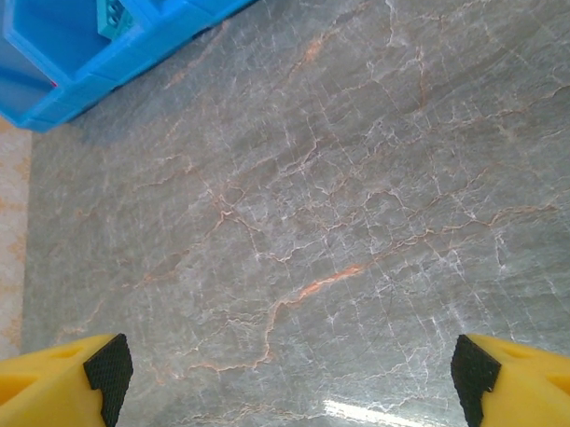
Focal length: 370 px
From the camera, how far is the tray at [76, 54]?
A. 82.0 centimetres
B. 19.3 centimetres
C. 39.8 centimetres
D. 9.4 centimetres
C
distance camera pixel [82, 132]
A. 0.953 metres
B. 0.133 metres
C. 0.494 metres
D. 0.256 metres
C
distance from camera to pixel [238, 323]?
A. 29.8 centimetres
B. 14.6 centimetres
A
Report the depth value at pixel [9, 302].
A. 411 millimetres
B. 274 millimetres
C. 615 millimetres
C
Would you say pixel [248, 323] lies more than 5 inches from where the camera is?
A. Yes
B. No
A
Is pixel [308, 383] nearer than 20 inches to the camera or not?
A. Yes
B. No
A
